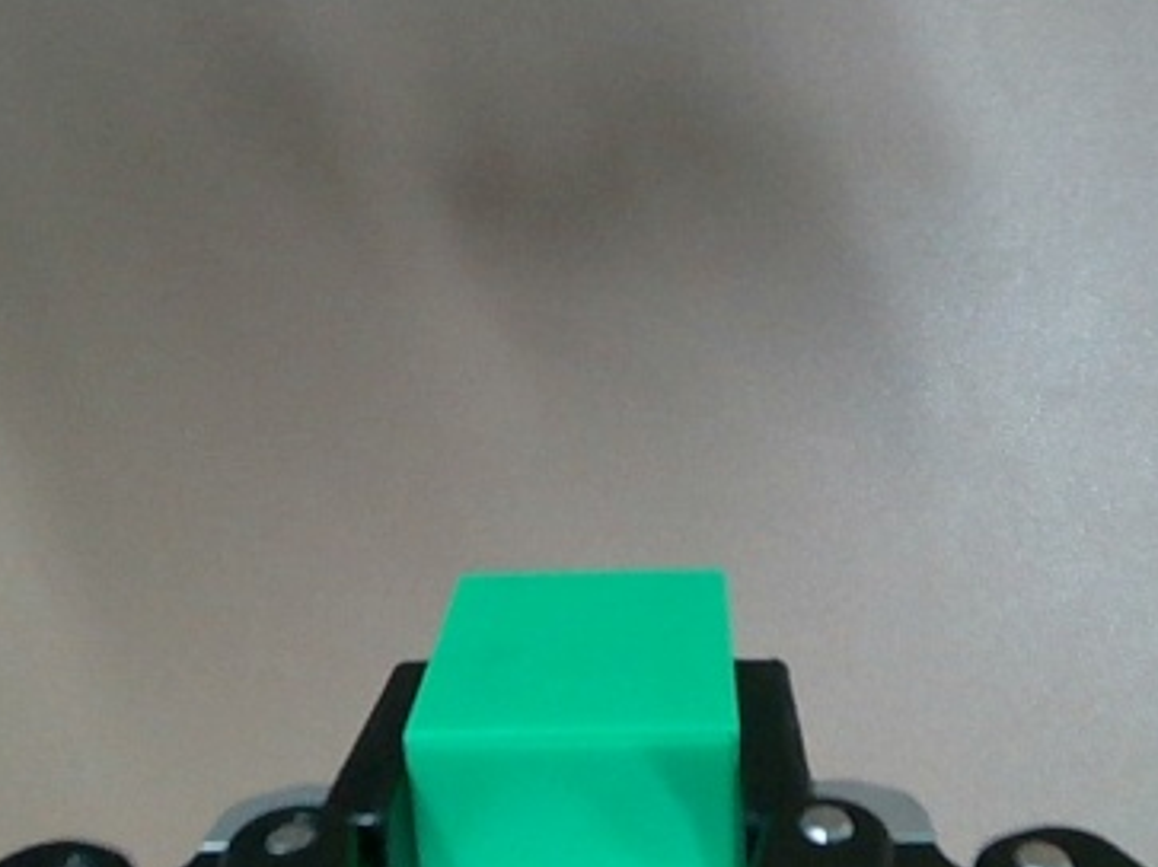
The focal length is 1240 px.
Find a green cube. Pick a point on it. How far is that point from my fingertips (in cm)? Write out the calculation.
Where the fingertips would meet: at (590, 725), depth ≈ 16.4 cm
Green cube: at (575, 725), depth ≈ 12.5 cm
Forward = object depth − fingertip depth = 12.5 − 16.4 = -3.9 cm
Right of the fingertips ≈ 0.1 cm
Down from the fingertips ≈ -1.4 cm
Total distance = √(forward² + right² + down²) = √((-3.9)² + 0.1² + (-1.4)²) = 4.1 cm
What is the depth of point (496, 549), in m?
0.33
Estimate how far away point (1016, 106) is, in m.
0.30
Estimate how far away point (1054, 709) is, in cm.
31.2
